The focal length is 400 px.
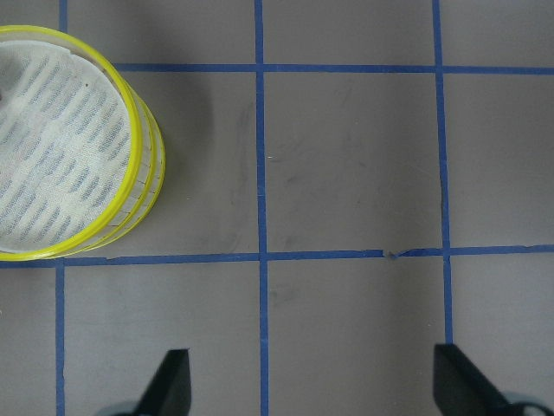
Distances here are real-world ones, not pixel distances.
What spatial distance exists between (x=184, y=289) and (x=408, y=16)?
455 mm

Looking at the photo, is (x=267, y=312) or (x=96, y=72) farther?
(x=267, y=312)

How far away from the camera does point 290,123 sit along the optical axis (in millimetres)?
508

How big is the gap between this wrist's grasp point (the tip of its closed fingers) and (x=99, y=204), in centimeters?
31.8

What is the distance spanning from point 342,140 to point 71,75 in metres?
0.314

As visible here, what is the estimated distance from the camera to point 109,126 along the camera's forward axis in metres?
0.406

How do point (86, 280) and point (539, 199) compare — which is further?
point (539, 199)

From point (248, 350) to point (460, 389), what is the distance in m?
0.403

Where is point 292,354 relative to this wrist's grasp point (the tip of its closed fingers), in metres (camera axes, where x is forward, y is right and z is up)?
(0.339, 0.002, -0.126)

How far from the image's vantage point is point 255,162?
503mm

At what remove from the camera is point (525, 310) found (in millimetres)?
524

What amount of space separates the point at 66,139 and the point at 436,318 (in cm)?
48.1

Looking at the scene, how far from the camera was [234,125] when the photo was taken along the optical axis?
50.3 centimetres

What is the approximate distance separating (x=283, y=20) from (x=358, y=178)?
22.5cm

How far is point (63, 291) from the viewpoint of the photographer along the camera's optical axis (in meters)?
0.480

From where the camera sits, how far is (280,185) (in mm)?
505

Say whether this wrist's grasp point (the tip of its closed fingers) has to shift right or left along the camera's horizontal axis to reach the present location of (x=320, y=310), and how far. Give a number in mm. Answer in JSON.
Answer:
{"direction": "right", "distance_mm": 38}

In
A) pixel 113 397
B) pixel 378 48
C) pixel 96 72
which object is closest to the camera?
pixel 96 72

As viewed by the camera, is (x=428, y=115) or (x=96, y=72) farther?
(x=428, y=115)

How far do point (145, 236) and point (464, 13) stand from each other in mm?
506

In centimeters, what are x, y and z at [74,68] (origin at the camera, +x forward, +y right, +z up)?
(40.0, -20.8, 13.7)

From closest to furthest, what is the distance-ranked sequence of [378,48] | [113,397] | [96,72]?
[96,72]
[113,397]
[378,48]

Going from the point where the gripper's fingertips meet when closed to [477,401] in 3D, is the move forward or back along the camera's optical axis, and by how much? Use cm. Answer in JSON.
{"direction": "back", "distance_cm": 4.7}

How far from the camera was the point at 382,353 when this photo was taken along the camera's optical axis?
50.7 centimetres

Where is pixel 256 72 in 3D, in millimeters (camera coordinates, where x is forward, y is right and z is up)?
(507, -32, 168)

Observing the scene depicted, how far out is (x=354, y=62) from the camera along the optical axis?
518 mm

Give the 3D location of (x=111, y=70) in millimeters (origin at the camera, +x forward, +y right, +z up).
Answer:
(368, -158, 124)
